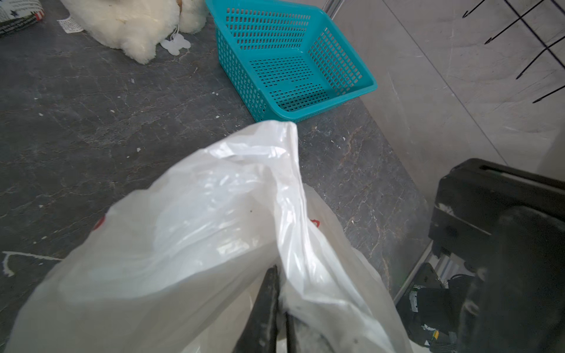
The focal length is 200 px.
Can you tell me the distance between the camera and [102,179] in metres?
0.257

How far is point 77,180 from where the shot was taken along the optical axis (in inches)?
9.66

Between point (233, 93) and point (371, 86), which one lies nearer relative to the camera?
point (233, 93)

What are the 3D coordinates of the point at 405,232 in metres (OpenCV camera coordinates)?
(0.307, 0.148, 0.491)

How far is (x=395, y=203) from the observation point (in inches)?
20.46

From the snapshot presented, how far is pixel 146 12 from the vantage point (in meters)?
0.317

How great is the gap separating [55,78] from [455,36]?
2.681 feet

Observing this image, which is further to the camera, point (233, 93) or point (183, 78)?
point (233, 93)

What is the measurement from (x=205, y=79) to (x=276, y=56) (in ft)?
0.743

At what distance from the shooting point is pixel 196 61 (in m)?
0.402

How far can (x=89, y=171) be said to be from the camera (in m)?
0.254

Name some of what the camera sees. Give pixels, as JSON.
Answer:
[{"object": "white bag", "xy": [189, 232]}]

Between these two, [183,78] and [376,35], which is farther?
[376,35]

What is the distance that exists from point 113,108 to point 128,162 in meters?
0.088

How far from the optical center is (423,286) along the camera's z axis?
1.379 ft

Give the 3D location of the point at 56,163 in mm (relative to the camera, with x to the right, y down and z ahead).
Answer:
(-278, -6, 243)

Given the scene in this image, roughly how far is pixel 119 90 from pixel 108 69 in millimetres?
41

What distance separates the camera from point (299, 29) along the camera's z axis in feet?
1.738
